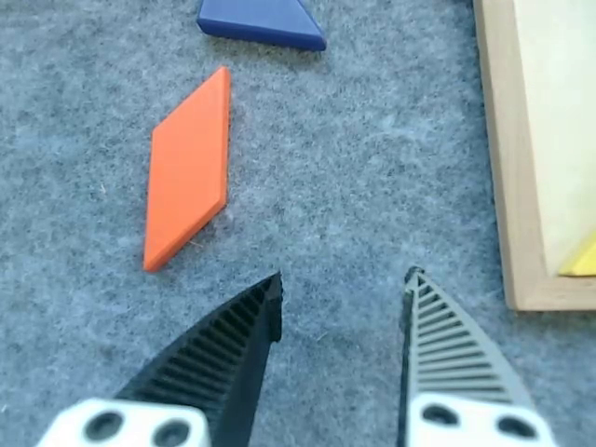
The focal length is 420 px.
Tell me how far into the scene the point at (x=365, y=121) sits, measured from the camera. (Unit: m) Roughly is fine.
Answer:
0.14 meters
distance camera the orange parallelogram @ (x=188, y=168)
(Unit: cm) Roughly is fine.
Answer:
14 centimeters
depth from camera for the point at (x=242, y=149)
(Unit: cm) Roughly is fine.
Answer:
15 centimeters
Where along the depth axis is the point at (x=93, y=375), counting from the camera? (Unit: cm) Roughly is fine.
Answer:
14 centimeters
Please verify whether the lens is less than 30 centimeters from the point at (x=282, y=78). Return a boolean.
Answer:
true
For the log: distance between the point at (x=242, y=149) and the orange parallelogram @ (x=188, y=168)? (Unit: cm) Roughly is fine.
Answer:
2 centimeters
